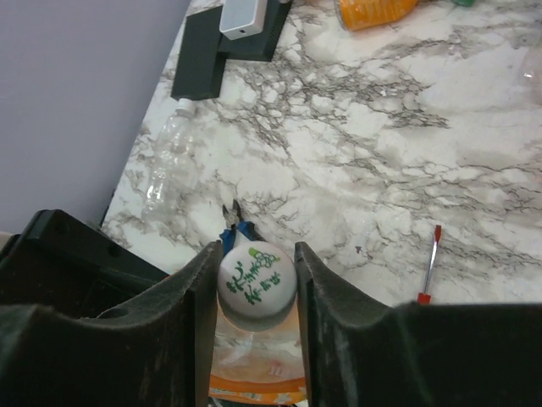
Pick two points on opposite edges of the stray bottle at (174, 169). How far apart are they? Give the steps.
Physical span ~ 21.5 cm
Opposite edges: (164, 221), (188, 100)
Span in the image = sqrt((188 - 164)**2 + (221 - 100)**2) = 123 px
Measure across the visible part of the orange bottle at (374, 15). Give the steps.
Physical span ~ 8.1 cm
Opposite edges: (338, 15), (405, 15)
Span in the image = 405 - 338 = 67 px
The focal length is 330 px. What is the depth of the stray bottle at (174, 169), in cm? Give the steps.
Distance = focal length * physical span / span in the image = 330 * 21.5 / 123 = 57.7 cm
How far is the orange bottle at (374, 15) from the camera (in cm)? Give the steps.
Distance = focal length * physical span / span in the image = 330 * 8.1 / 67 = 39.9 cm
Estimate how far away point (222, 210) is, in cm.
50.2
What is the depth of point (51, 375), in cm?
3.6
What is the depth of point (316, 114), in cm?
46.0
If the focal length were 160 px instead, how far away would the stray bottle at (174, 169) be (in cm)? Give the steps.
Distance = focal length * physical span / span in the image = 160 * 21.5 / 123 = 28.0 cm
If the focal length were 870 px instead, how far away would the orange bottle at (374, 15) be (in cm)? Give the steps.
Distance = focal length * physical span / span in the image = 870 * 8.1 / 67 = 105.2 cm
